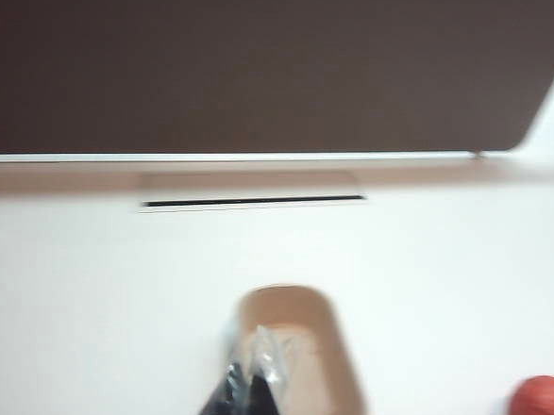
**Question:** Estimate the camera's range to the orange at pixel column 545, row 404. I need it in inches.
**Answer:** 15.8 inches

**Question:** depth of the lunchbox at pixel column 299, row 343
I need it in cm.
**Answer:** 50.2 centimetres

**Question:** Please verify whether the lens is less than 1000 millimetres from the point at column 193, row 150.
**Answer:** Yep

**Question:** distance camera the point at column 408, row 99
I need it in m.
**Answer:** 0.796 metres

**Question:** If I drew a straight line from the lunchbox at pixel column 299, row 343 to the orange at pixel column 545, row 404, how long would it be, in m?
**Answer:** 0.251 metres

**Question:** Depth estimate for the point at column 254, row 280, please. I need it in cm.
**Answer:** 59.0 centimetres

